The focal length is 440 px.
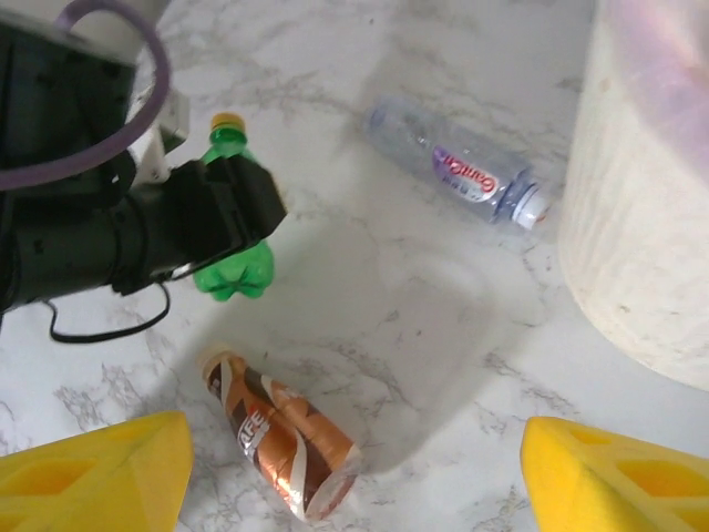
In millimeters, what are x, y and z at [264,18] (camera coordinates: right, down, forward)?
(-118, -328, 565)

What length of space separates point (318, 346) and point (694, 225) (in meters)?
0.280

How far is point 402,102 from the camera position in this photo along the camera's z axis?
0.403m

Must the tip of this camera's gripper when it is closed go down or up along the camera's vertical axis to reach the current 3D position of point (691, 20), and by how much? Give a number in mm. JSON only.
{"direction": "up", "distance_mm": 96}

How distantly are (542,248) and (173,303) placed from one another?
34.5 cm

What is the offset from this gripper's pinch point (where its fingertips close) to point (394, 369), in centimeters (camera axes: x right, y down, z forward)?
(3.2, 4.4, 25.6)

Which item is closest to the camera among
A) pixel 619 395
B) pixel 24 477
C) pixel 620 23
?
pixel 24 477

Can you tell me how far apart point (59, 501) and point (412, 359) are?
306mm

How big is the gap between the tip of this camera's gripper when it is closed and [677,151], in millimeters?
132

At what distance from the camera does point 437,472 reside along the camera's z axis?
0.314 metres

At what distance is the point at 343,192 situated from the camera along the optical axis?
0.427 metres

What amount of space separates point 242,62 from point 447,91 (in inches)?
10.50

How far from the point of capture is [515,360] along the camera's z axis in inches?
12.92

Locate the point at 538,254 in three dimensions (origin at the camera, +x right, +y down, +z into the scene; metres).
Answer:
(0.150, -0.012, 0.354)

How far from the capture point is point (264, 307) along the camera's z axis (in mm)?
402

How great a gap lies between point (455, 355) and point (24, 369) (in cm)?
43.7

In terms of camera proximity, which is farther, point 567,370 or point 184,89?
point 184,89

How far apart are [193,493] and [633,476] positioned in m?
0.367

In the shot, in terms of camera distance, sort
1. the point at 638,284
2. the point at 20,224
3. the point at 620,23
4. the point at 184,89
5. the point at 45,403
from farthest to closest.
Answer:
the point at 184,89 > the point at 45,403 > the point at 638,284 > the point at 20,224 > the point at 620,23

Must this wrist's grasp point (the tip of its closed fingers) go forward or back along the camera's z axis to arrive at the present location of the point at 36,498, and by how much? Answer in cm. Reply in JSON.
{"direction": "back", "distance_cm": 3.4}

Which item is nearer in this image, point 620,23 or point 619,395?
point 620,23

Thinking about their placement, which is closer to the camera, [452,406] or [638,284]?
[638,284]

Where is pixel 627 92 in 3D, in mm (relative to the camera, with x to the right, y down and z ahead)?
(93, -60, 146)

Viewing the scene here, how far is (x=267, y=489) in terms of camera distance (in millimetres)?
340

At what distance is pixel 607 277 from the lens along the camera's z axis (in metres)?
0.251

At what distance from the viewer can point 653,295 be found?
21.6 centimetres

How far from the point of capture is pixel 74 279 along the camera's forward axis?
0.208 m
